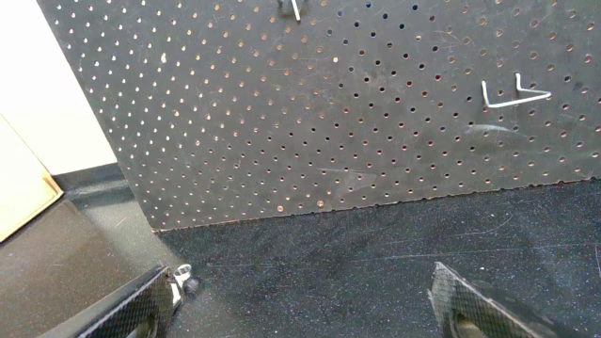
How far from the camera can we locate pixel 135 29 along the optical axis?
324 millimetres

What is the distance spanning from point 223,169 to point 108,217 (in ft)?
0.978

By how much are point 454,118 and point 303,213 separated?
198 mm

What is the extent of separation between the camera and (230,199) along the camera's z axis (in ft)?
1.291

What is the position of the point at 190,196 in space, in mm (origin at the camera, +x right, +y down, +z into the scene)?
(-147, 37, 405)

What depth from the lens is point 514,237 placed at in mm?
269

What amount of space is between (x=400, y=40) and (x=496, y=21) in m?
0.079

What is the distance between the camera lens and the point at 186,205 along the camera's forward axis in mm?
412

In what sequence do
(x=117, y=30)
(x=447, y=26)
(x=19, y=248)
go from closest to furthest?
(x=447, y=26) < (x=117, y=30) < (x=19, y=248)

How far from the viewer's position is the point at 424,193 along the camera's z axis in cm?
33.9

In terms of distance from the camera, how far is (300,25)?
0.962 ft

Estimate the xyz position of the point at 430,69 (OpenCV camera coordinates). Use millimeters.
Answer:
(122, -94, 289)

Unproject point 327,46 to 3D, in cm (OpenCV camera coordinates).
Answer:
(2.6, -11.9, 29.7)

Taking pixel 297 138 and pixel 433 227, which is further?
pixel 297 138

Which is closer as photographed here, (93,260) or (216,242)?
(216,242)

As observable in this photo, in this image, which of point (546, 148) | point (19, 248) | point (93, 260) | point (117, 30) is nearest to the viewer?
point (546, 148)

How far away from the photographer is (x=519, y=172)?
12.21 inches

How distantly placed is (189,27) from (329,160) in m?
0.204

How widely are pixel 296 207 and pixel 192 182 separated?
0.460 ft

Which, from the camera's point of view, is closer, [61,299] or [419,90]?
[419,90]

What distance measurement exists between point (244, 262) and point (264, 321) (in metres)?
0.085

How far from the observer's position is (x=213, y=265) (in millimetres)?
346

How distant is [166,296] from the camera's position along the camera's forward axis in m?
0.089
